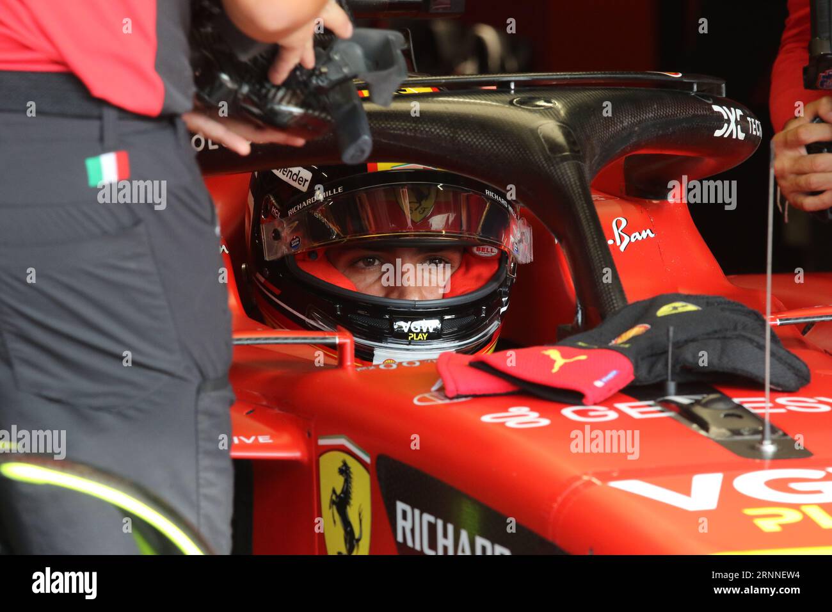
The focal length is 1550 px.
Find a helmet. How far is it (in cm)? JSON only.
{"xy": [376, 233], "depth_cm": 158.0}
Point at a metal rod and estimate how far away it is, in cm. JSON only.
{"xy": [768, 248], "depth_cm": 111.2}
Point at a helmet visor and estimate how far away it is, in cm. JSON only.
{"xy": [398, 220], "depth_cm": 158.4}
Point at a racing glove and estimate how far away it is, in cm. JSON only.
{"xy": [638, 353], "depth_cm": 121.9}
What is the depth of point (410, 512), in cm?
121.2
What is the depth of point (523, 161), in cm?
140.8
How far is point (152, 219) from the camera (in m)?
0.989
